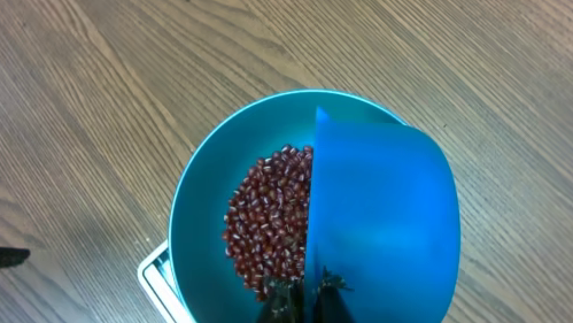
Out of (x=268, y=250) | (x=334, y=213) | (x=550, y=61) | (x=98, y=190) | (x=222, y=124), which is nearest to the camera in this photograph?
(x=334, y=213)

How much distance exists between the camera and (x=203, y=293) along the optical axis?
0.233 m

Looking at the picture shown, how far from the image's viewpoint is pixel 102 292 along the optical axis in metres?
0.338

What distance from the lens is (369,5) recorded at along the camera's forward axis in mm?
332

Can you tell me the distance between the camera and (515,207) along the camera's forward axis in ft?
0.932

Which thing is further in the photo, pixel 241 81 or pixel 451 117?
pixel 241 81

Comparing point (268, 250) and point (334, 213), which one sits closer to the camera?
point (334, 213)

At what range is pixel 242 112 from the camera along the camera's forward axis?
8.99 inches

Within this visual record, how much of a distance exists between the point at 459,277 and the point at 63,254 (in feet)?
1.131

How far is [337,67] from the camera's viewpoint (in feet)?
1.078

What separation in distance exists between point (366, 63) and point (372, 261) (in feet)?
0.851

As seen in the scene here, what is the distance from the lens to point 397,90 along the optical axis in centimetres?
31.6

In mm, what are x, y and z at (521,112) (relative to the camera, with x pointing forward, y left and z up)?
(293, -196, 41)

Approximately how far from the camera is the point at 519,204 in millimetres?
284

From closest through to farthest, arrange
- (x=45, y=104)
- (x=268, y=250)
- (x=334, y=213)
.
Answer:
(x=334, y=213), (x=268, y=250), (x=45, y=104)

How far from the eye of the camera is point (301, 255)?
10.22 inches

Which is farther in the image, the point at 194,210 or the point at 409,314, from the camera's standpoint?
the point at 194,210

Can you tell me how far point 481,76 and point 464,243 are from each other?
14.1 centimetres

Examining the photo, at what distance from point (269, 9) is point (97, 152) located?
207 mm

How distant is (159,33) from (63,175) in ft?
0.524

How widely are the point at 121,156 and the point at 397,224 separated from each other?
314mm

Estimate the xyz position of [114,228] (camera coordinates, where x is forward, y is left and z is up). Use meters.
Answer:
(0.345, 0.153, -0.060)

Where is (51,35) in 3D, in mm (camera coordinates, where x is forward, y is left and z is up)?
(387, 233, 126)
